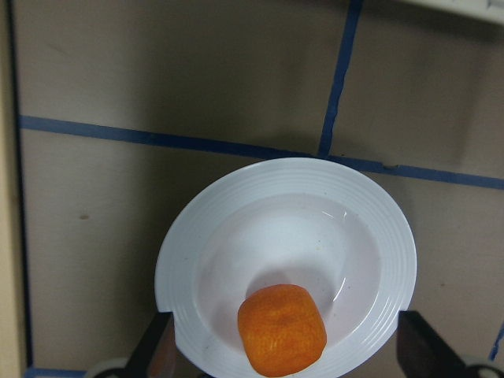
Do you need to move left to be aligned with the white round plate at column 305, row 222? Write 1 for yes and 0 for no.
0
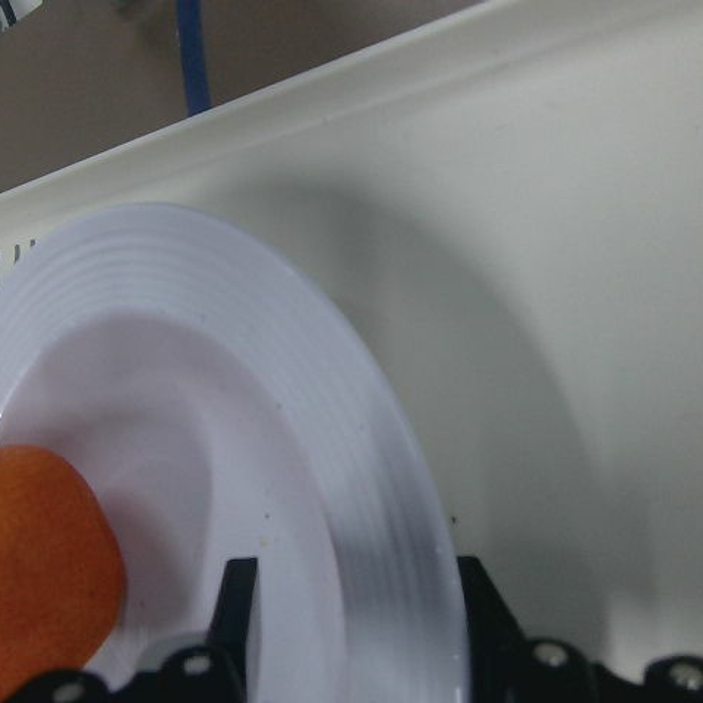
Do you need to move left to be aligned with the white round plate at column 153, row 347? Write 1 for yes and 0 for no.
1
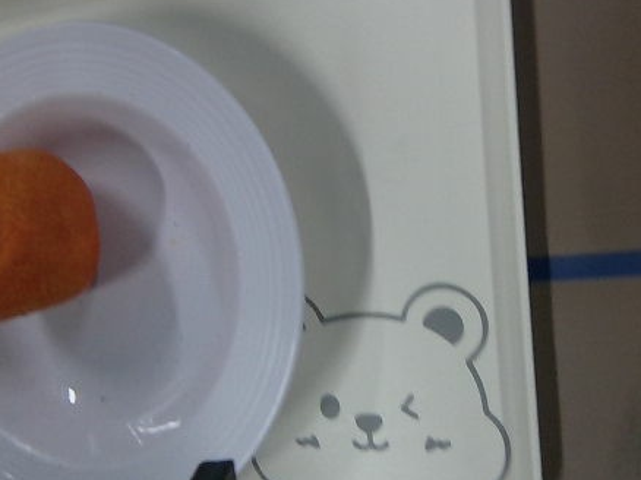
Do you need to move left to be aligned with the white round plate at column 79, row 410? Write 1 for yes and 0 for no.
1
